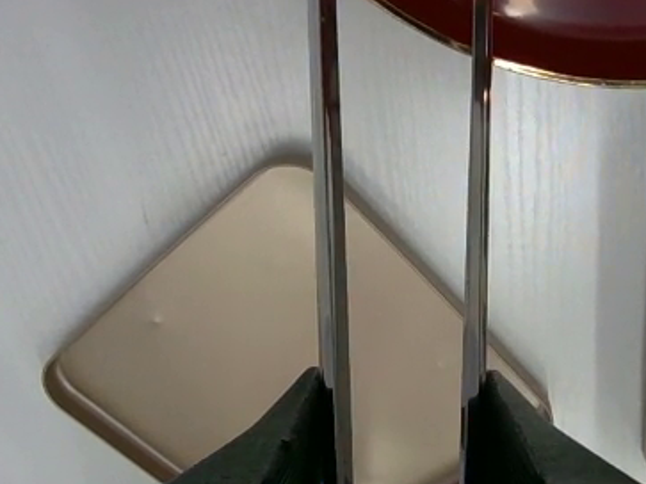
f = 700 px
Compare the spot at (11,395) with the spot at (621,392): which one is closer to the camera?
the spot at (621,392)
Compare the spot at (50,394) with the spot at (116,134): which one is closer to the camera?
the spot at (116,134)
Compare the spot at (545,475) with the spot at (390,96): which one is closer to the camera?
the spot at (545,475)
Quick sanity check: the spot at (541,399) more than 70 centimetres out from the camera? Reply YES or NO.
NO
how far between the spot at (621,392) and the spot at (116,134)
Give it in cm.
25.1 centimetres
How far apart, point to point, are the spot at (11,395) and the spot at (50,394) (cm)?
3.3 centimetres
